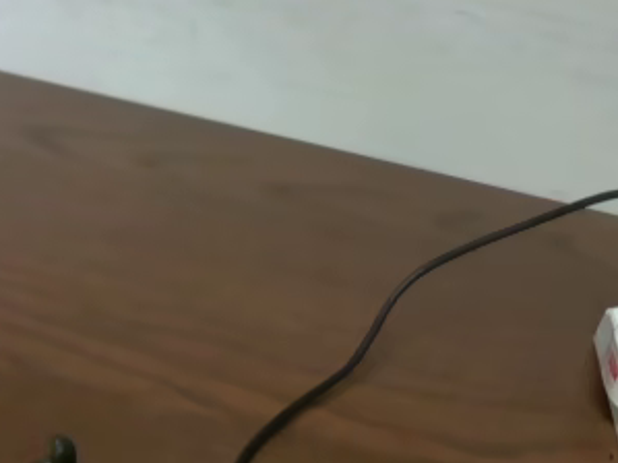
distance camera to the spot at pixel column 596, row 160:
57.1 cm
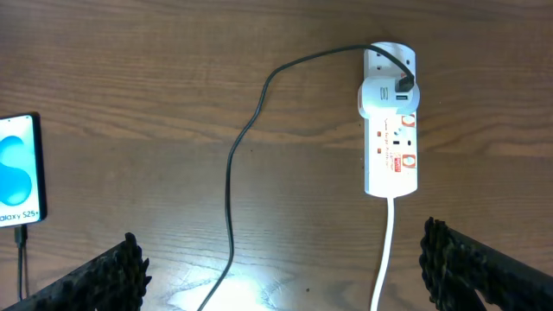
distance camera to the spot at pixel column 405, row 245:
37.4 cm
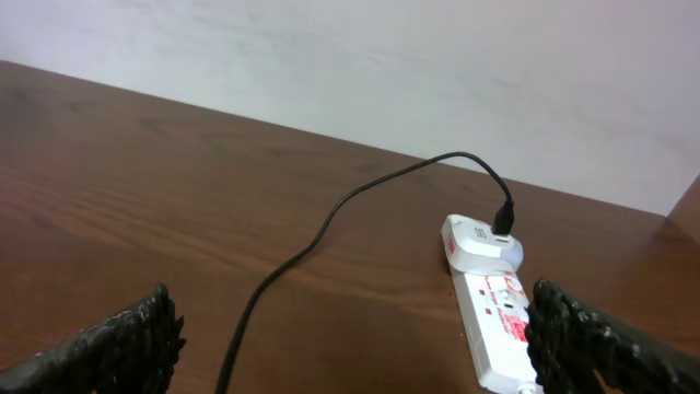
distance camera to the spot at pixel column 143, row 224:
34.5 cm
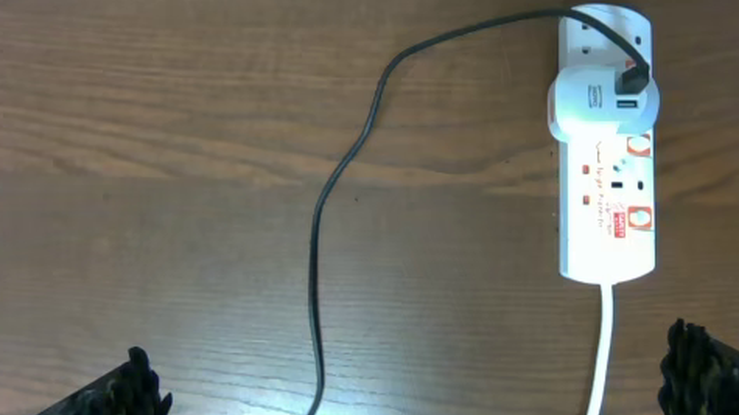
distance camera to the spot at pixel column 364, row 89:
40.1 cm
